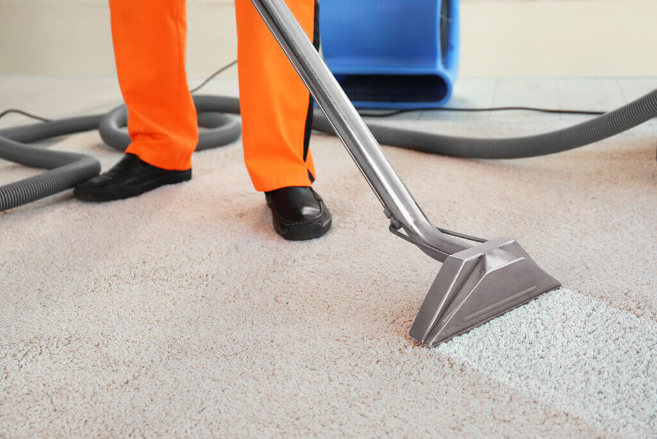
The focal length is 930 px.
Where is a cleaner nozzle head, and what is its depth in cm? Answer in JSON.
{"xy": [478, 289], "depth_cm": 151.1}
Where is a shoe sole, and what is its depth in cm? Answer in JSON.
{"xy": [133, 189], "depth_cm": 213.0}
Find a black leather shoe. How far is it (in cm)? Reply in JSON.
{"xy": [128, 181], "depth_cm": 212.0}
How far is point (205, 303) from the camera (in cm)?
166.5
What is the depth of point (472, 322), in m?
1.541
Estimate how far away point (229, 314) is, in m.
1.630
